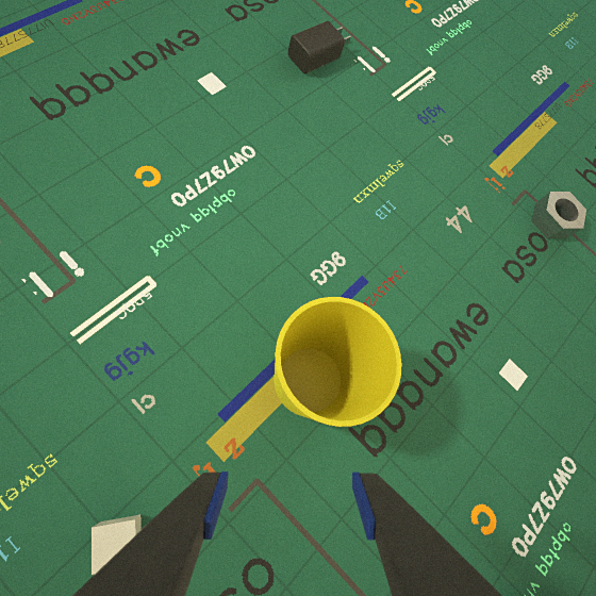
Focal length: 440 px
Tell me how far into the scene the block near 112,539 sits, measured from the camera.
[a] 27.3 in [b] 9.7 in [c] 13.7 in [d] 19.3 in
b
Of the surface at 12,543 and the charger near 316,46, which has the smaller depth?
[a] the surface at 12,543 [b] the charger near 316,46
a
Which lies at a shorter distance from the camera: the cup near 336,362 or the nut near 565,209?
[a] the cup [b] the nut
a
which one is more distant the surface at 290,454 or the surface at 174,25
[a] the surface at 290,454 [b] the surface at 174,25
b
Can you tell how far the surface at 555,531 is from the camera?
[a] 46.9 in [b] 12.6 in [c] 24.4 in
b
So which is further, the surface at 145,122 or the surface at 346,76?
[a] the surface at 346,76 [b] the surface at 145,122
a
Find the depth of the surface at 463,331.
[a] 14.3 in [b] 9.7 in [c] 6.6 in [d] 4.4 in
a
